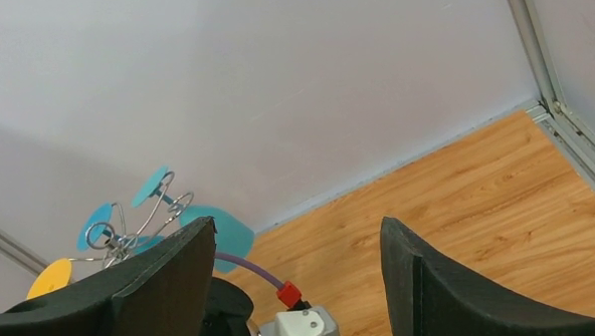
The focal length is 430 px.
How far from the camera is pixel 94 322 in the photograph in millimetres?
70

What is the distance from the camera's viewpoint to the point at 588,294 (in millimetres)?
492

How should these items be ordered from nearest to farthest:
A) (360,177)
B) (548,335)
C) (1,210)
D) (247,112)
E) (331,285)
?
(548,335) < (331,285) < (247,112) < (360,177) < (1,210)

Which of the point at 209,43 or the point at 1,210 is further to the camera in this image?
the point at 1,210

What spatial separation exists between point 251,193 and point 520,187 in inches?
21.17

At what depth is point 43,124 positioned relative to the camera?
2.853 feet

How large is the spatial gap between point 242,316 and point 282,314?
5.8 cm

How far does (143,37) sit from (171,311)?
74.9 centimetres

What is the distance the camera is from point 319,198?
0.95 meters

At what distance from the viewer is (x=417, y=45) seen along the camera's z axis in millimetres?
759

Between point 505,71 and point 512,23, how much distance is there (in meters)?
0.09

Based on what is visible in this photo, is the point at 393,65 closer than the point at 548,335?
No

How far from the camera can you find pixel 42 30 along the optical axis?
761mm

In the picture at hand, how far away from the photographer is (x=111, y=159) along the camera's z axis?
915 millimetres

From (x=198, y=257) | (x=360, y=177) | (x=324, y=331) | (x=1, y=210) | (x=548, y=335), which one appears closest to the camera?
(x=548, y=335)

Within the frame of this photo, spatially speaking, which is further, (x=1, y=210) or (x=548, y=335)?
(x=1, y=210)

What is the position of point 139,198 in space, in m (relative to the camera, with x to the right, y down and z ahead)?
(-0.217, 0.041, 0.601)

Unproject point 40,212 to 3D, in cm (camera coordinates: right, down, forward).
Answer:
(-58.6, 10.1, 100.2)

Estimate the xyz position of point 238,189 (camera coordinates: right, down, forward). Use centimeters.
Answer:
(-12.8, 4.6, 95.3)

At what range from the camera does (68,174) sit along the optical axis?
0.94m

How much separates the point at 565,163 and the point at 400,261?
0.66m

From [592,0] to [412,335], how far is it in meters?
0.55

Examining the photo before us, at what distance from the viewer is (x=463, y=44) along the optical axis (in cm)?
75.5
